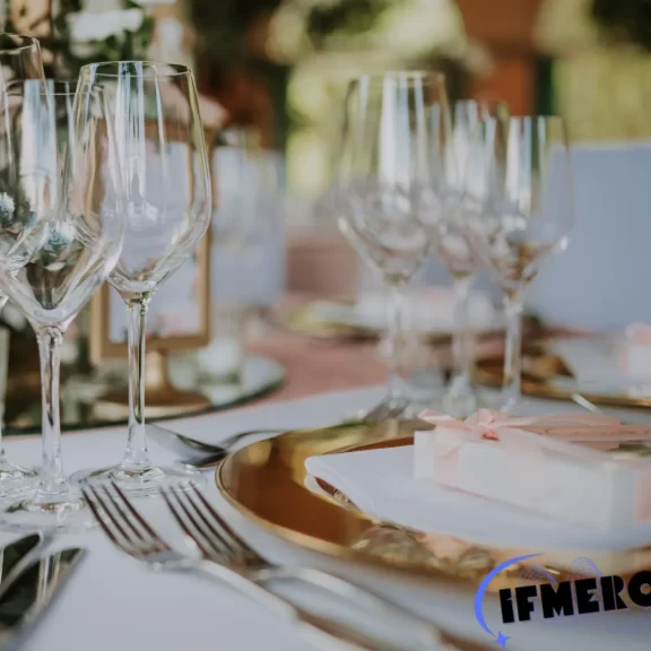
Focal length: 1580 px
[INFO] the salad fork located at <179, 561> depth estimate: 70.2 centimetres
